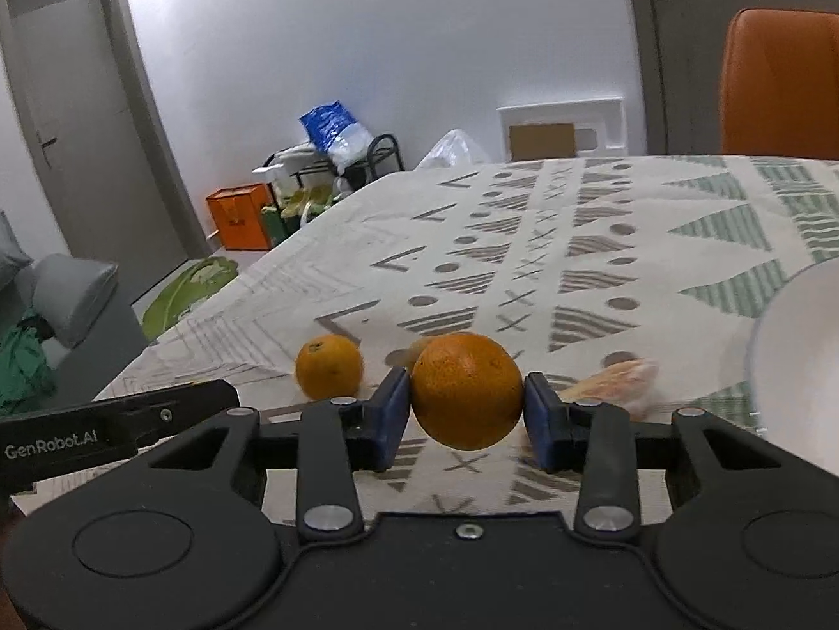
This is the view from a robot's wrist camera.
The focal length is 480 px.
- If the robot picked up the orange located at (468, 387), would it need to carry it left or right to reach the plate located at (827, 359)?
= right
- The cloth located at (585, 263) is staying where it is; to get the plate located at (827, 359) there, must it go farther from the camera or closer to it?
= farther
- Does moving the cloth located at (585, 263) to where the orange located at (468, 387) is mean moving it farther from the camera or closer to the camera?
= closer
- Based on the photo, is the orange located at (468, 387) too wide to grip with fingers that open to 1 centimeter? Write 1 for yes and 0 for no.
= 1
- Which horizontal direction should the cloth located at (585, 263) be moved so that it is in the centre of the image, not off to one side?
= left
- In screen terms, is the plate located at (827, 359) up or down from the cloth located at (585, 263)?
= down
